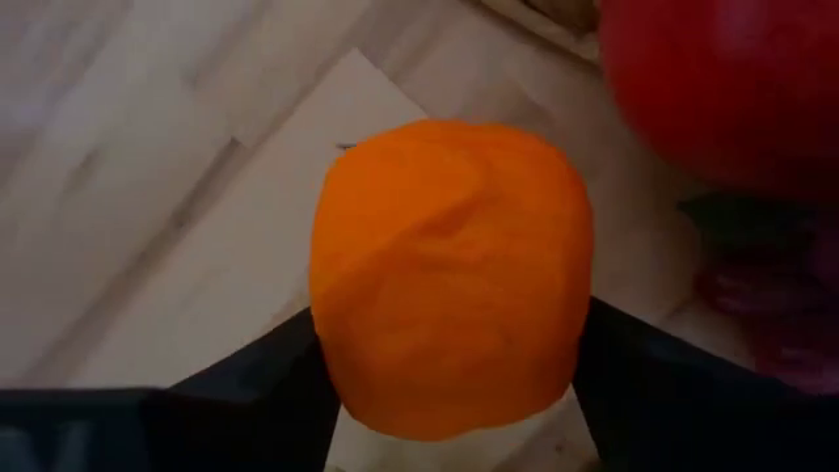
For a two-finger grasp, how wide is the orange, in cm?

~5.4 centimeters

